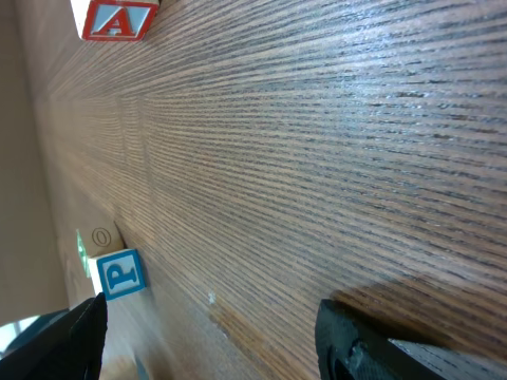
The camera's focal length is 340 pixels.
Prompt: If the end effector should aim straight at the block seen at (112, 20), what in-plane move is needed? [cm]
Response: 4.4cm to the left and 7.6cm up

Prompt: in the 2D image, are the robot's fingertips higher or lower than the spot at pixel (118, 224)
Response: lower

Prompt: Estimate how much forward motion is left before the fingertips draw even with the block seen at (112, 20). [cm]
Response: approx. 9.0cm

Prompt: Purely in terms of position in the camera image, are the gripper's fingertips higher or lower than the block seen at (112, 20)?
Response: lower

